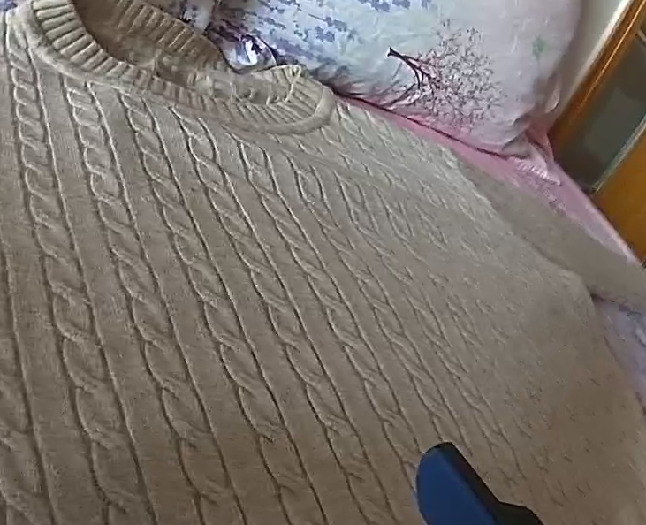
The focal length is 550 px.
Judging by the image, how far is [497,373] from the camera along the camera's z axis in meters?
0.269

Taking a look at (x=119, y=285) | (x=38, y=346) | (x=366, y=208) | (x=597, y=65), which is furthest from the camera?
(x=597, y=65)

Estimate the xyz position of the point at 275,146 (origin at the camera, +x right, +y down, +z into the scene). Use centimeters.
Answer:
(-2.7, -6.9, 32.1)

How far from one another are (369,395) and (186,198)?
0.121 m

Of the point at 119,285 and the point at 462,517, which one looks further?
the point at 119,285

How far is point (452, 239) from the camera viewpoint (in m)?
0.350

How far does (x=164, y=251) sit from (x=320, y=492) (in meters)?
0.111

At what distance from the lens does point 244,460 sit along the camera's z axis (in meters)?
0.162

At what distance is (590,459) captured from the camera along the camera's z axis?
0.852 feet

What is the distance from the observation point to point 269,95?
0.382 metres

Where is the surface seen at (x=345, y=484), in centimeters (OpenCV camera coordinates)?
(1.0, 7.4, 17.4)

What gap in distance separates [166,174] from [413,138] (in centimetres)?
24.5

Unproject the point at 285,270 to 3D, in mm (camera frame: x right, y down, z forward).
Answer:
(-16, 3, 241)

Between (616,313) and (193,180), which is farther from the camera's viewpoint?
(616,313)

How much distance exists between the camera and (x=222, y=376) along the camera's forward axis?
0.598 ft

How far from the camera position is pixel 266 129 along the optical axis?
1.108 ft

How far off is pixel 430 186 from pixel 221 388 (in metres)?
0.257

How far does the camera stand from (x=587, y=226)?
0.605 meters

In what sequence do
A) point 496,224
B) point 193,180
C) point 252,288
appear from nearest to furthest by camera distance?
1. point 252,288
2. point 193,180
3. point 496,224

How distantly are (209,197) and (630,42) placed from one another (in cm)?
86.7

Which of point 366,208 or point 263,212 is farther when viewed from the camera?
point 366,208

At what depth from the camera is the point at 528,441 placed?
0.793 feet

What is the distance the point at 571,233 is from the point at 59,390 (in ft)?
1.674
